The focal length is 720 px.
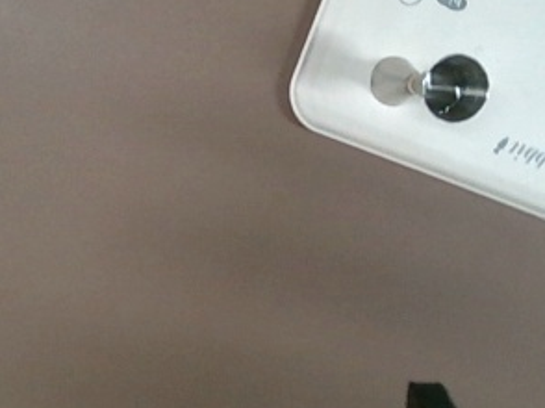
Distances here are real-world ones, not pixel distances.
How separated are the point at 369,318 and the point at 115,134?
0.268 meters

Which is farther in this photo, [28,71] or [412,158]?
[412,158]

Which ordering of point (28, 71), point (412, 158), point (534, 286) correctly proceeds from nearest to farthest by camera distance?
point (28, 71) < point (412, 158) < point (534, 286)

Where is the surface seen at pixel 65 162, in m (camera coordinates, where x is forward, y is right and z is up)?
(0.556, -0.162, 0.033)

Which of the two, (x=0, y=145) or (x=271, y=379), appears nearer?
(x=0, y=145)

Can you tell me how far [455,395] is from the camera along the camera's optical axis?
0.667 metres

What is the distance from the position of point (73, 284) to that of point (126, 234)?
2.33 inches

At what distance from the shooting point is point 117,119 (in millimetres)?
556

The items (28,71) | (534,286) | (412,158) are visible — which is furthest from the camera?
(534,286)

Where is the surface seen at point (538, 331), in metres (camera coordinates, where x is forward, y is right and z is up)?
(0.670, 0.240, -0.114)

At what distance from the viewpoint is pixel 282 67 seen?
57.2 centimetres

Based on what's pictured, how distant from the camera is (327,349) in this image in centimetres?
63.3

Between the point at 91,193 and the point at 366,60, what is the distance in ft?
0.802

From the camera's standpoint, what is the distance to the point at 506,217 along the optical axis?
0.639 metres

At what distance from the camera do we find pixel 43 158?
0.552m

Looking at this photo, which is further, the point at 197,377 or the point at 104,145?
the point at 197,377

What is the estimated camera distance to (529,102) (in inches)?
24.28

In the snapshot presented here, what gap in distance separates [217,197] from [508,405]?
1.102 feet

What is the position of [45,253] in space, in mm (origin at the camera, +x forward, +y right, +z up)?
(568, -181, -38)

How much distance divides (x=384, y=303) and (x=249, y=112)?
0.205 meters

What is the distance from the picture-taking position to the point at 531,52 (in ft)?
1.992

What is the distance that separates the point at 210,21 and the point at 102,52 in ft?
0.286

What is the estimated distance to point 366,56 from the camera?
577mm
